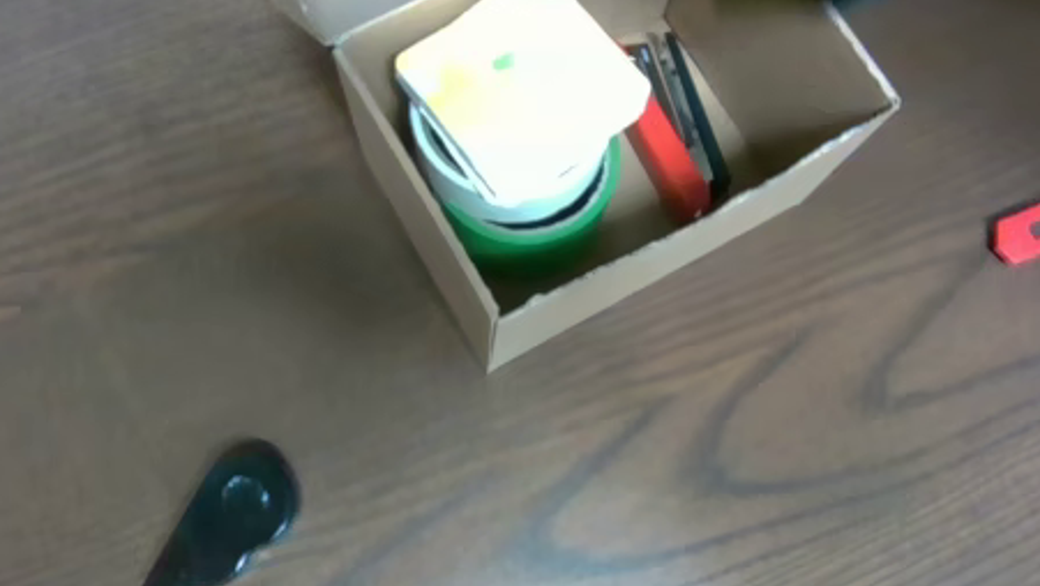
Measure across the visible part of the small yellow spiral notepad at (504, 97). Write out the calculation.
True span ≈ 8.1 cm
Opposite edges: (446, 144), (596, 25)
Apparent span = √((596 − 446)² + (144 − 25)²) = 191 px
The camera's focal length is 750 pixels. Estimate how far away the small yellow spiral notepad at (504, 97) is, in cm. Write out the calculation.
Depth = focal length × true span / apparent span = 750 × 8.1 / 191 = 31.8 cm
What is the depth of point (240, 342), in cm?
38.3
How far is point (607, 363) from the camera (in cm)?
37.9
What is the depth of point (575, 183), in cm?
31.5
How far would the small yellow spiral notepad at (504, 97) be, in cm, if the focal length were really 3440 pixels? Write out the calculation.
Depth = focal length × true span / apparent span = 3440 × 8.1 / 191 = 145.9 cm
